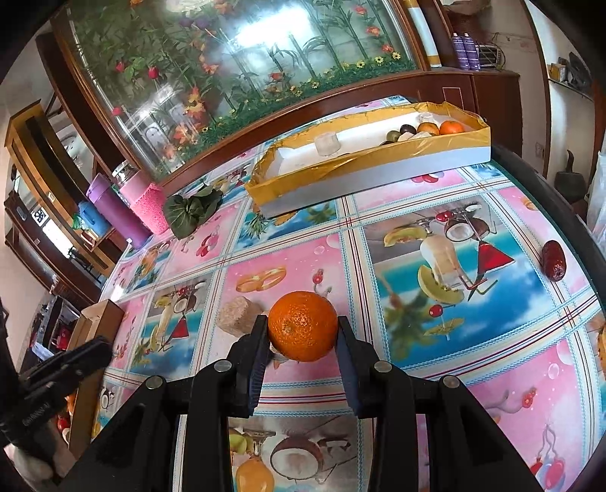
Does the width of the round orange mandarin exceed 7.8 cm? (yes/no) -> No
Please compute the straight-line distance between the round orange mandarin near (303,326) and the pink knit-sleeved cup near (149,206). -> Close to 46.8 cm.
Please estimate how far the counter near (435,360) lies from the gold-lined box near (378,161). -> Around 18.3 cm, point to point.
Order the counter and the pink knit-sleeved cup by distance to the camera: which is closest? -> The counter is nearer the lens.
